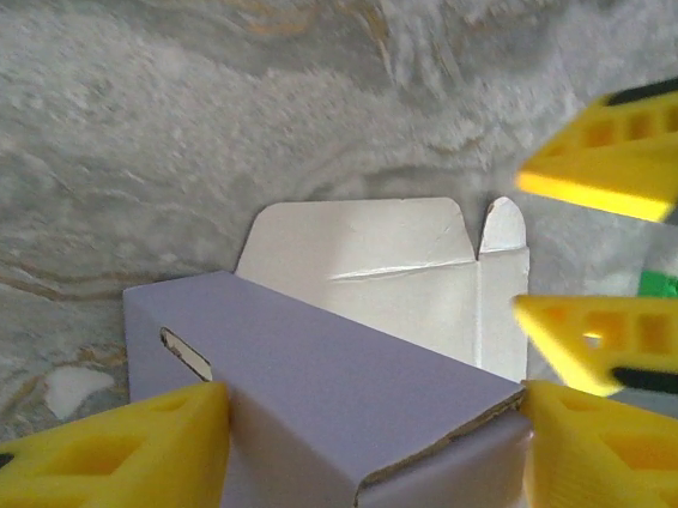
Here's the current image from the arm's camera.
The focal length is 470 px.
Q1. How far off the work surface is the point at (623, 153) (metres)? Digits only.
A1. 0.108

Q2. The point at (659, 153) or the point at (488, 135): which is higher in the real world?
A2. point at (659, 153)

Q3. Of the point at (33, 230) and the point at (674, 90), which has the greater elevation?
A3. point at (674, 90)

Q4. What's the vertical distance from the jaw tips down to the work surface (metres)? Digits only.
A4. 0.121

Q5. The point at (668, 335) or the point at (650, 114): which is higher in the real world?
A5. point at (668, 335)

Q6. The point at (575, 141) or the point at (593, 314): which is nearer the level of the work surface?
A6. point at (575, 141)

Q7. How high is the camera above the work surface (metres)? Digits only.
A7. 0.197

